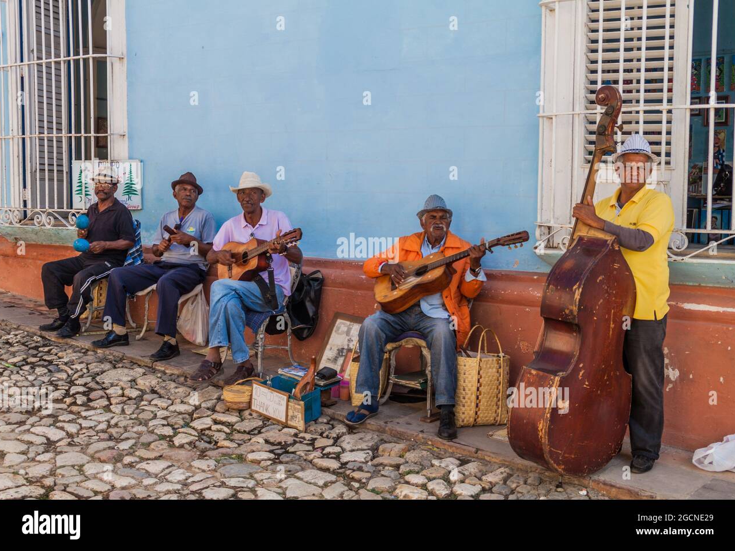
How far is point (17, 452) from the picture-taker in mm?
3995

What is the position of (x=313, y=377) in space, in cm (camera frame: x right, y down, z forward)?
(-33, 63, 453)

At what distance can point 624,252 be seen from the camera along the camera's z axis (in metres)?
3.71

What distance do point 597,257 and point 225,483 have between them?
211 cm

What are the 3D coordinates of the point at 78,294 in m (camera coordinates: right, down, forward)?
(-2.47, 0.17, 6.31)

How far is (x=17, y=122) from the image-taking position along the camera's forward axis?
7.80 m

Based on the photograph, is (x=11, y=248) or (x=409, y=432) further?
(x=11, y=248)

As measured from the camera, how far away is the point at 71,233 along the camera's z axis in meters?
7.17

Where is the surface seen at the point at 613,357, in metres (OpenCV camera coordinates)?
(1.18, 0.39, 3.54)

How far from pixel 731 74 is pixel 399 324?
4623 mm

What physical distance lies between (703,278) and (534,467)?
4.65 ft

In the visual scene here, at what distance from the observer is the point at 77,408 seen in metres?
4.77

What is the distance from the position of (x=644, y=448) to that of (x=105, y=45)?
9195 mm

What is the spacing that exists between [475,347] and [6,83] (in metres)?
6.06

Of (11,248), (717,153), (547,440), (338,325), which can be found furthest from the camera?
(11,248)

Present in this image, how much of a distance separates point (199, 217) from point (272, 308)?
1.31 m

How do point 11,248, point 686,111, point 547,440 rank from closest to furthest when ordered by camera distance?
1. point 547,440
2. point 686,111
3. point 11,248

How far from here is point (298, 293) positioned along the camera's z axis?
554 cm

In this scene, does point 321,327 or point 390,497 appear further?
point 321,327

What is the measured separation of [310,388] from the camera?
15.0 ft

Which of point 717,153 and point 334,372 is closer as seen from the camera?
point 334,372

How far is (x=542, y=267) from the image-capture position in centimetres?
470

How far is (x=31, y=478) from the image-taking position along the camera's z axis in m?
3.65
